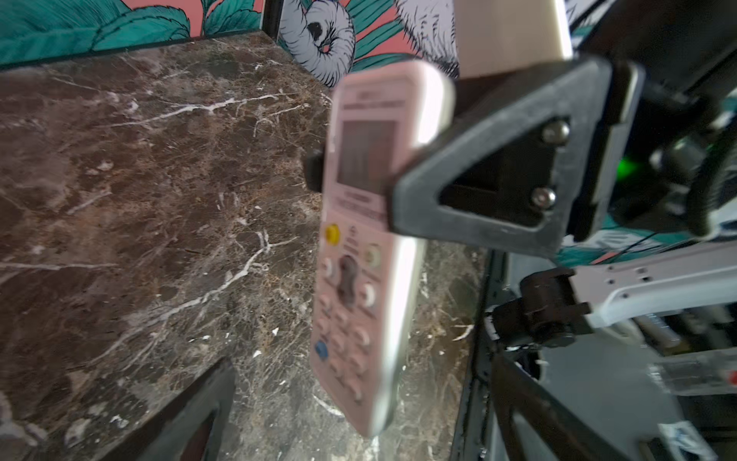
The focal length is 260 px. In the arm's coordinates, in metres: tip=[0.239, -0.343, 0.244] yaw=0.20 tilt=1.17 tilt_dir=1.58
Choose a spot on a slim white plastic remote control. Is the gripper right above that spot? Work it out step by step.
Slim white plastic remote control: at (359, 287)
Going straight down, the gripper lands at: (358, 372)
Offset right in the image: about -0.009 m
Offset up in the image: about 0.021 m
Image right, in the arm's axes = (cos(yaw), sin(yaw)) = (cos(0.20), sin(0.20)) = (0.980, 0.199)
Image up, in the arm's axes = (-sin(yaw), cos(yaw)) = (-0.199, 0.980)
Move = offset right * image right + offset up * image up = -0.009 * (0.980, 0.199) + 0.021 * (-0.199, 0.980) = (-0.013, 0.019) m
Goal = tip + move = (0.239, -0.343) + (-0.013, 0.019) = (0.226, -0.324) m
Distance to move = sqrt((-0.013)^2 + 0.019^2) = 0.023 m
Lined up (within 0.02 m)? 0.023 >= 0.02, so no
